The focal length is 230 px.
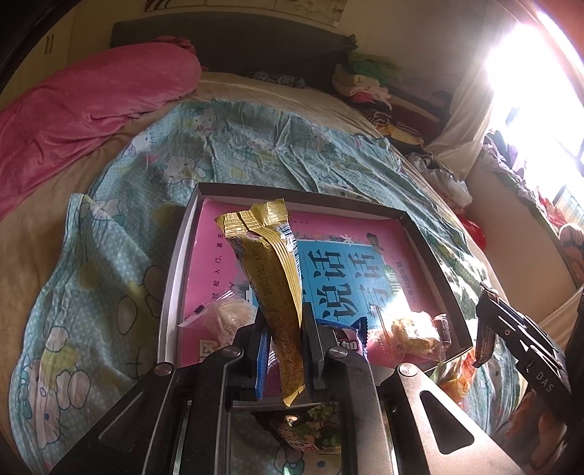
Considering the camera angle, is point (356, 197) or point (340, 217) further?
point (356, 197)

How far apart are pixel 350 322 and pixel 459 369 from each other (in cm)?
14.4

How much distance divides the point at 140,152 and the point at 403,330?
0.472 m

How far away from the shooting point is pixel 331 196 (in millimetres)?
288

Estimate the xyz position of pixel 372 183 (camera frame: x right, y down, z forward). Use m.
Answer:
(0.178, -0.141, 0.439)

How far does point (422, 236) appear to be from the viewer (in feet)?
0.933

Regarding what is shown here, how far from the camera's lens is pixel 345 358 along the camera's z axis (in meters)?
0.075

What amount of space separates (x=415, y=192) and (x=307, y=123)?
31.7 cm

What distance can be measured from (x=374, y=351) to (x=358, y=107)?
161.8cm

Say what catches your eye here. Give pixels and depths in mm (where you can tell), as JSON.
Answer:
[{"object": "blue cookie pack", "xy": [347, 338], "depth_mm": 164}, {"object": "pink duvet", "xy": [73, 110]}, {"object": "long gold snack packet", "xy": [270, 278], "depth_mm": 93}, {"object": "yellow wrapped snack", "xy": [412, 333], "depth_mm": 175}, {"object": "green packet", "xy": [310, 428], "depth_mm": 104}, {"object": "dark shallow box", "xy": [299, 196], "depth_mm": 281}]

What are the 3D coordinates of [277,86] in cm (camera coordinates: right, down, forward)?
(-6.2, -102.8, 114.5)

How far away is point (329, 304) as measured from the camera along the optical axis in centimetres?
21.3

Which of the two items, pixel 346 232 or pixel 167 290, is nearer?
pixel 167 290

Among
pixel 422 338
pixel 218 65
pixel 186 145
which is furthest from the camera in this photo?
pixel 218 65

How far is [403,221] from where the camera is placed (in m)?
0.317

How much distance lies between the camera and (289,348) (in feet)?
0.333

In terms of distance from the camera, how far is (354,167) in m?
0.471

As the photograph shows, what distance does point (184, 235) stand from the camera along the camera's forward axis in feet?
0.662
